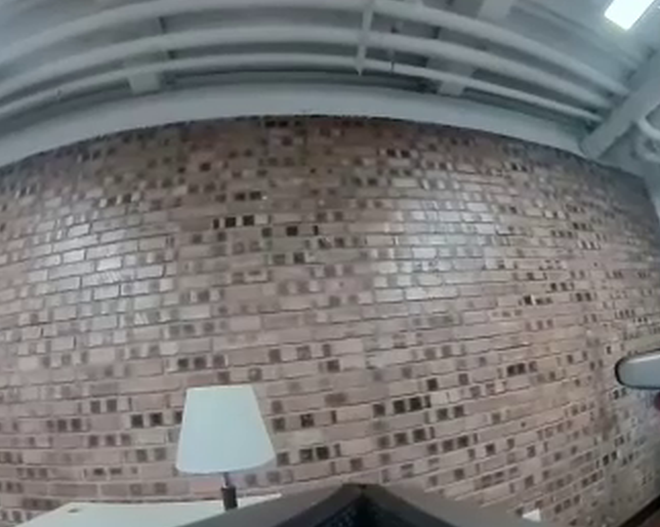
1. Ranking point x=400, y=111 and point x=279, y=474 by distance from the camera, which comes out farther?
point x=400, y=111
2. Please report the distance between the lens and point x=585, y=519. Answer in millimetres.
851
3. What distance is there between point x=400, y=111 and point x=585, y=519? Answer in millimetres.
2319
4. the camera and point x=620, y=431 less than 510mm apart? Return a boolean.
false
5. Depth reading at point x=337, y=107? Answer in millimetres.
1614
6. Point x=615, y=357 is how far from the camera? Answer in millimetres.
1224
